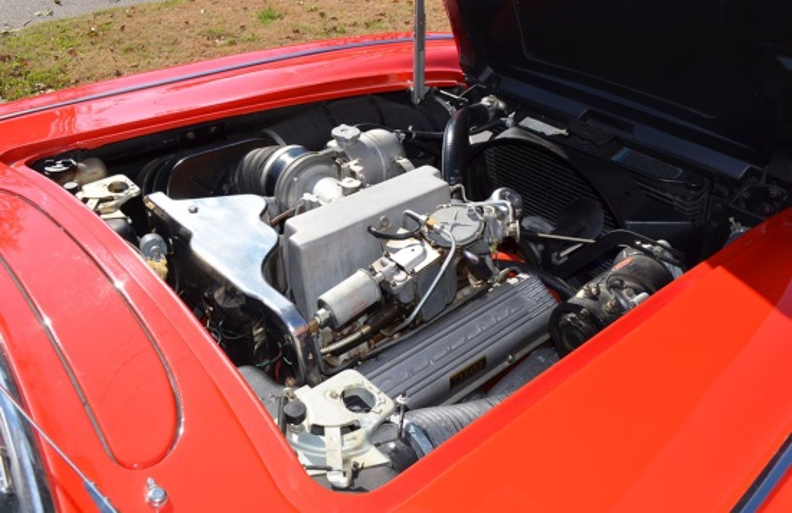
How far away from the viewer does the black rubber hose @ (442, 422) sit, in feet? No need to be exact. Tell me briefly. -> In camera coordinates, the black rubber hose @ (442, 422) has a depth of 7 ft.
